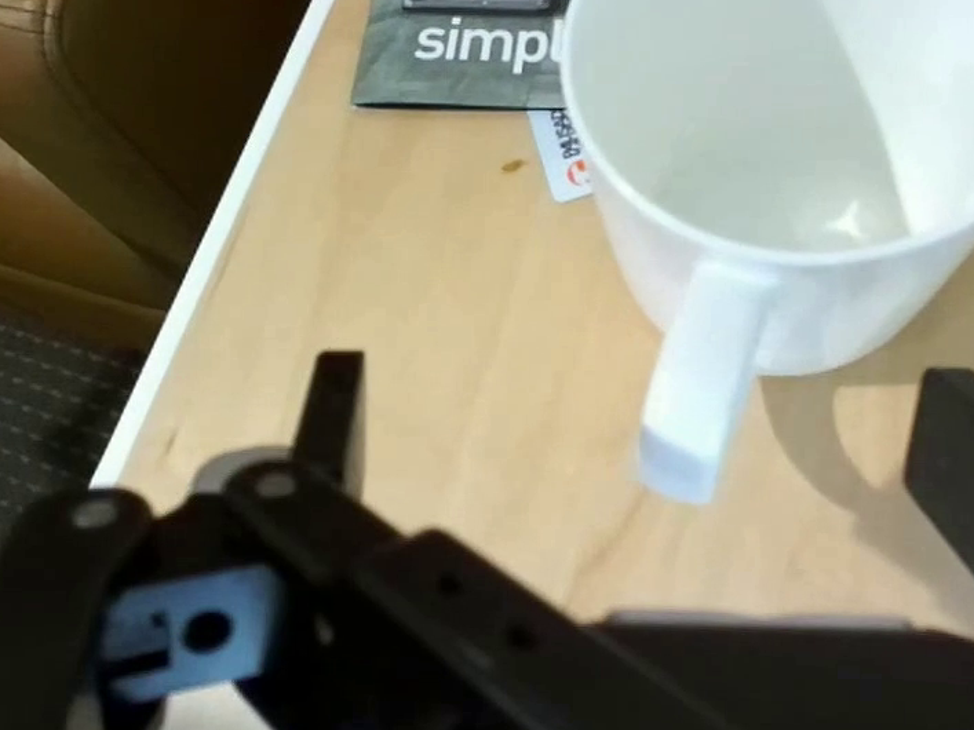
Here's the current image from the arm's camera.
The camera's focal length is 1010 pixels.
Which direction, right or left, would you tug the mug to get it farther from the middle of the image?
right
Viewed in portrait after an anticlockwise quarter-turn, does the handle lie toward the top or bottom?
top
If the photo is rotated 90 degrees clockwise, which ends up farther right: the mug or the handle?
the mug
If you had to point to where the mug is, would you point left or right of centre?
right
